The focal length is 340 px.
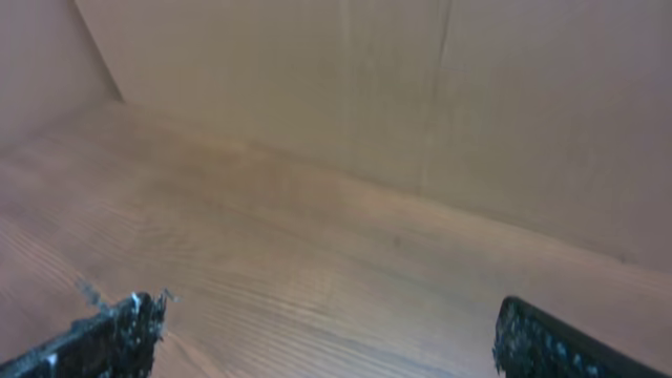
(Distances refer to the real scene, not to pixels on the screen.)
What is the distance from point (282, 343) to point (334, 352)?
0.065 meters

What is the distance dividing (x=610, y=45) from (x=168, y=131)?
80.2 cm

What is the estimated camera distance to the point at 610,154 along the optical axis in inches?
16.02

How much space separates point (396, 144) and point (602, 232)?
0.318 metres

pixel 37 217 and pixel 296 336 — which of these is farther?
pixel 37 217

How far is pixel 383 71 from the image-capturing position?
487 mm

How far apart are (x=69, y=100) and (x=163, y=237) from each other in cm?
59.4

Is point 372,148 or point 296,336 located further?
point 372,148

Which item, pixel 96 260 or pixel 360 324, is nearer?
pixel 360 324

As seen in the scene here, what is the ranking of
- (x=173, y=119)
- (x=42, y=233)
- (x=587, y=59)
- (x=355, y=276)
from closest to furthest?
(x=587, y=59)
(x=355, y=276)
(x=42, y=233)
(x=173, y=119)

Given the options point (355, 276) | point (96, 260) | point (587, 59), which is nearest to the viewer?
point (587, 59)

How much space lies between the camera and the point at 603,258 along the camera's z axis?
472mm

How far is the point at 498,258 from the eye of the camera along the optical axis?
0.484 meters

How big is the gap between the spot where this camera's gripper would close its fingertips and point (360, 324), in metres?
0.366

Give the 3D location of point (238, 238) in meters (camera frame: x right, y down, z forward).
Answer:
(-0.151, 0.083, 0.546)

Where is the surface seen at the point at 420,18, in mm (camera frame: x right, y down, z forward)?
(107, -207, 416)

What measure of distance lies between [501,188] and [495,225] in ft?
0.195

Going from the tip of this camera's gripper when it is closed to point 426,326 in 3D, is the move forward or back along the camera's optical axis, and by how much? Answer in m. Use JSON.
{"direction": "forward", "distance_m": 0.329}

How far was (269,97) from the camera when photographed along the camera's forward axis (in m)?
0.633

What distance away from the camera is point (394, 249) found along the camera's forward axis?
0.509 m

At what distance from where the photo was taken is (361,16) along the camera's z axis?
1.482ft

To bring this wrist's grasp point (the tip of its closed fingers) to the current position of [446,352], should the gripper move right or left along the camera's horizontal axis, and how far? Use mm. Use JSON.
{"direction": "right", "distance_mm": 134}

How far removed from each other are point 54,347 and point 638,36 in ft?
1.547

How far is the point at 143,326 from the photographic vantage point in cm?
8.7

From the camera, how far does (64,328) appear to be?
458 millimetres

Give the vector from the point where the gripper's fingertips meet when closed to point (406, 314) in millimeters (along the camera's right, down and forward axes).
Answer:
(95, 129, 343)

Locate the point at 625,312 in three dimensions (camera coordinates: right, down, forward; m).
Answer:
(0.361, 0.155, 0.418)
